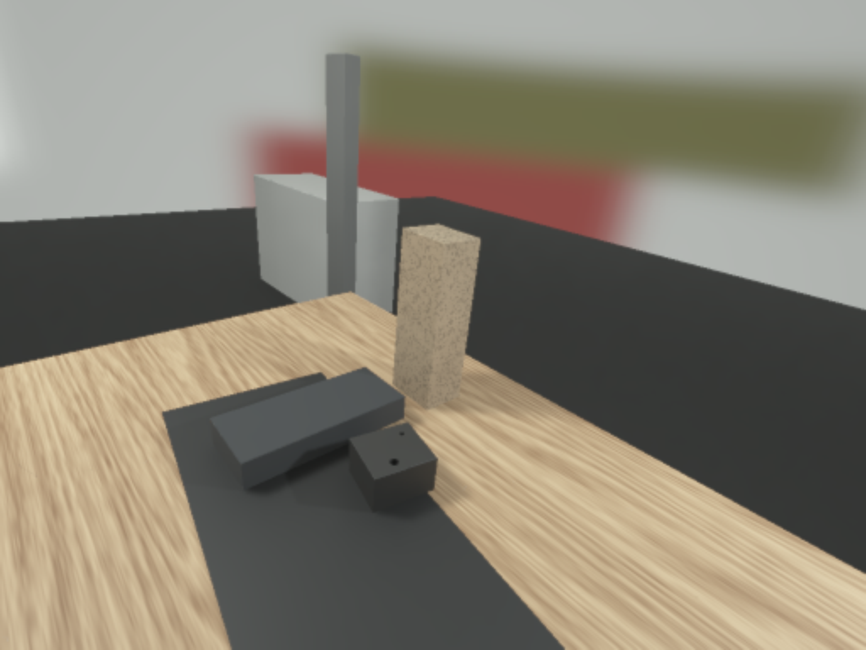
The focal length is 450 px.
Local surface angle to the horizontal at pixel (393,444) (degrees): 1
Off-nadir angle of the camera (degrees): 65
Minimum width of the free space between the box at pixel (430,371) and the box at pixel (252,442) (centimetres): 3.6
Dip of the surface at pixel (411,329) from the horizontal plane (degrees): 90
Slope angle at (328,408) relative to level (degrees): 0
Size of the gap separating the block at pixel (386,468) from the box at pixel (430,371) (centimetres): 8.5
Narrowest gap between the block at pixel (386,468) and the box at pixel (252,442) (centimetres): 3.5
